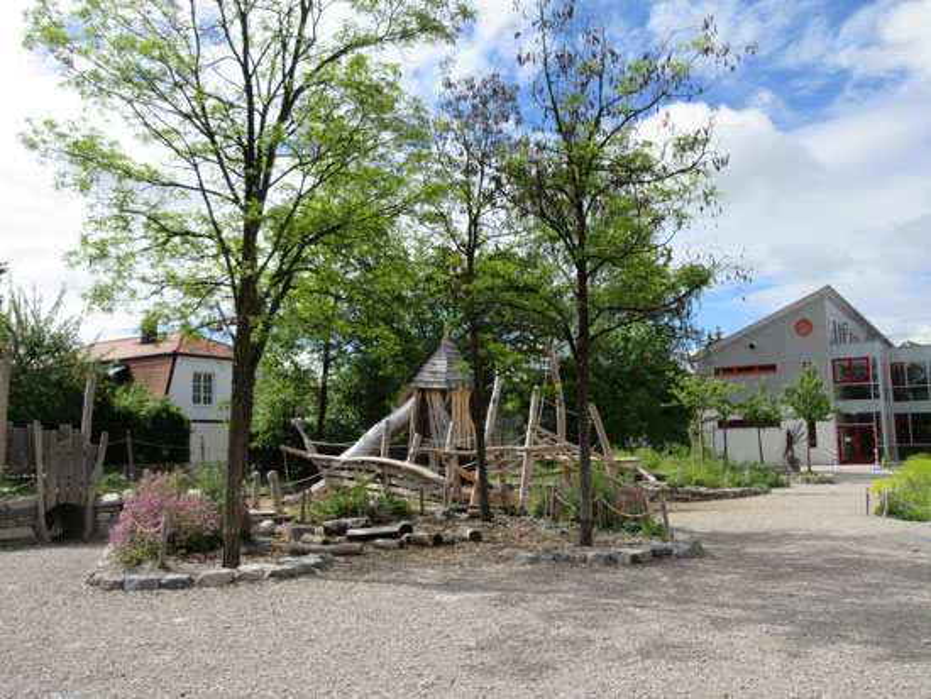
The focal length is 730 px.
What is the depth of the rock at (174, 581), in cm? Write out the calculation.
Endpoints: (160, 581), (193, 581)
True size ≈ 35.9 cm
Size in the image = 193 − 160 = 33 px
Distance = focal length × true size / size in the image = 730 × 35.9 / 33 = 794.2 cm
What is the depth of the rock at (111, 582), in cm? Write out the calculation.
Endpoints: (94, 583), (124, 583)
True size ≈ 32.4 cm
Size in the image = 124 − 94 = 30 px
Distance = focal length × true size / size in the image = 730 × 32.4 / 30 = 788.4 cm
